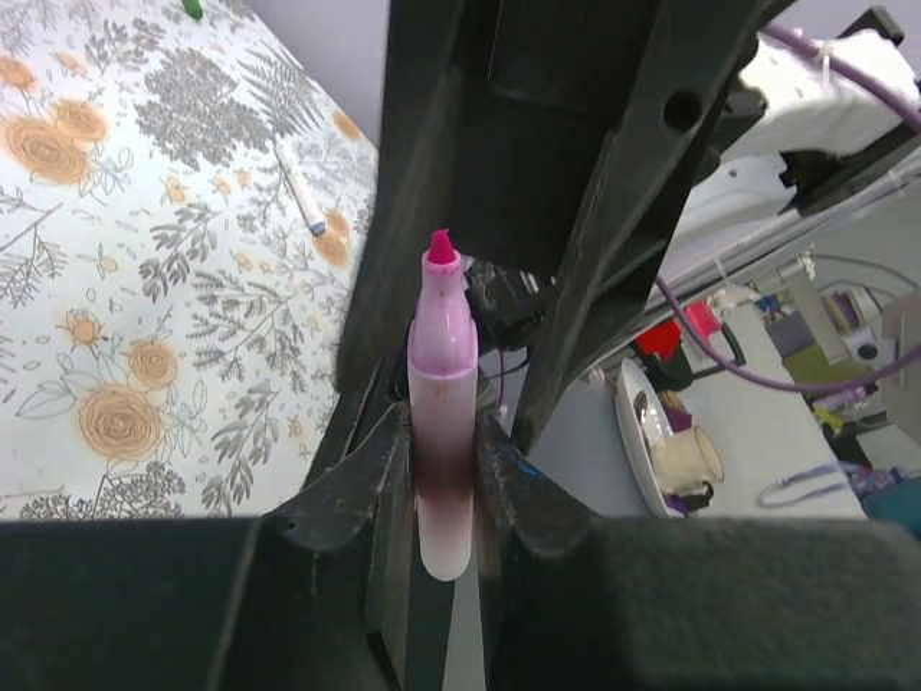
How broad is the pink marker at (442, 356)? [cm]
1.3
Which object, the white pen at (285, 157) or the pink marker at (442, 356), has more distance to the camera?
white pen
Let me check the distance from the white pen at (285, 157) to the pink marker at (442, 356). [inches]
17.9
